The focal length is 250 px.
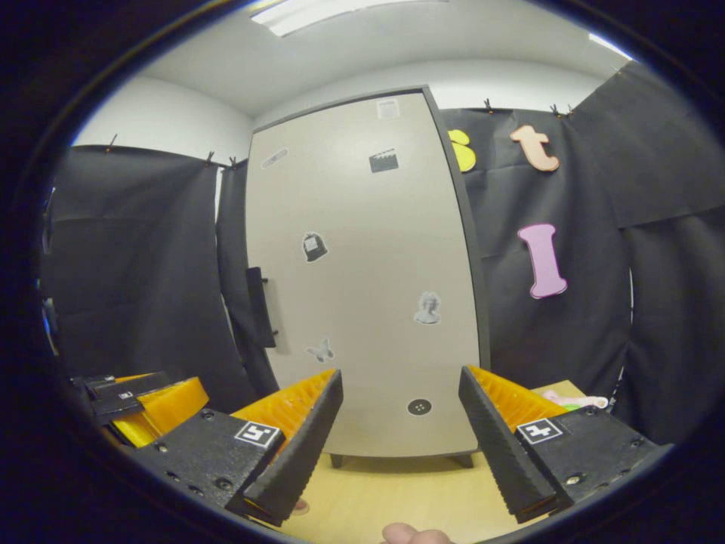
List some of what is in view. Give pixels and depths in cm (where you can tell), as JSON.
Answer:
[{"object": "cabinet door", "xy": [369, 288], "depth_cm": 29.4}, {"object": "upright handle", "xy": [260, 306]}]

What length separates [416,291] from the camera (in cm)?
27.9

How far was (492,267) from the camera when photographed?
0.779 m

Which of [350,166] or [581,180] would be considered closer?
[350,166]

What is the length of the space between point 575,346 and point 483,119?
3.884ft

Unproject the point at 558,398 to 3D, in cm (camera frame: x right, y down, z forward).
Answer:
(45.6, 34.8, 36.0)

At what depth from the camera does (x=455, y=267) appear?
0.265 m

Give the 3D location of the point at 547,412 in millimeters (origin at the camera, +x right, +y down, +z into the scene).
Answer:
(84, 76, 70)

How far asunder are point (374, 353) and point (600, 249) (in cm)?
96.2

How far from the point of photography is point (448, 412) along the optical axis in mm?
265

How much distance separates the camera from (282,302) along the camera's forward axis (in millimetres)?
325

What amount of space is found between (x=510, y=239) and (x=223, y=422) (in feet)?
3.072

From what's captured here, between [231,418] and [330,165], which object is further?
[330,165]

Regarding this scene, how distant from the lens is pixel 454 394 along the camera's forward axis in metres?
0.264

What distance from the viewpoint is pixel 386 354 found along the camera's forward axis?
0.946 ft

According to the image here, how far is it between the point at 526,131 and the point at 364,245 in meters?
1.077

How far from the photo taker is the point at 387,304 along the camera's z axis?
0.288 metres

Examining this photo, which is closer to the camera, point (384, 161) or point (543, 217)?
point (384, 161)
